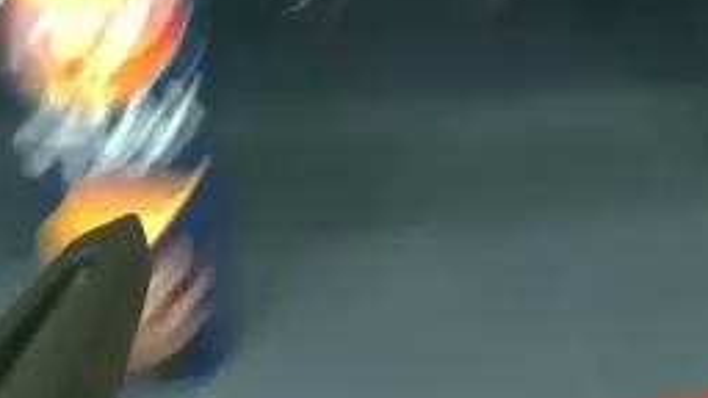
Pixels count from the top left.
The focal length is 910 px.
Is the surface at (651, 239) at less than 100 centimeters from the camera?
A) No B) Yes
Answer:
B
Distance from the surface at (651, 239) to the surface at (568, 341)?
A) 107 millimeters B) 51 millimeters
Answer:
A
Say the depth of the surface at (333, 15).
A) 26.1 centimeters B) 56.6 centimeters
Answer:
B
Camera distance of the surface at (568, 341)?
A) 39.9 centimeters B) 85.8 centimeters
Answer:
A
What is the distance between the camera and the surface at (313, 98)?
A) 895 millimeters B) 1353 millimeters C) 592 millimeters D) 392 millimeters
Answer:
C
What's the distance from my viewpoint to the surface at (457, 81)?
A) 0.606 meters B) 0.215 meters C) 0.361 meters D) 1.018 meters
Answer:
A
